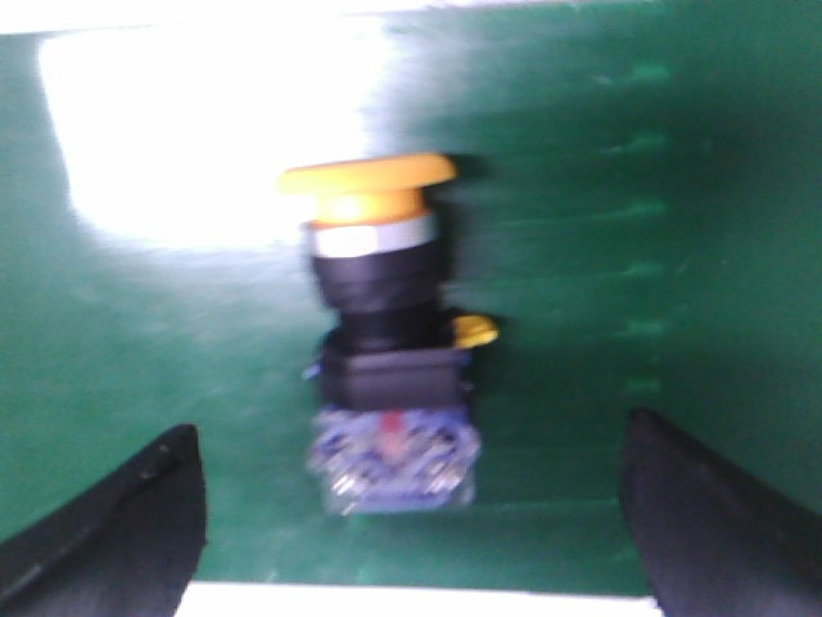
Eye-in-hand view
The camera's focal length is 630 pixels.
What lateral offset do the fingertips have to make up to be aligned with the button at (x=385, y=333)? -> 9 millimeters to the left.
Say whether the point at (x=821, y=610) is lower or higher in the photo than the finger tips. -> Lower.
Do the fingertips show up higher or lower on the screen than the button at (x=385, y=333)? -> Lower.
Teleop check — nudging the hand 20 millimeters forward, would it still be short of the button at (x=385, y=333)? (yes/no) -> Yes.
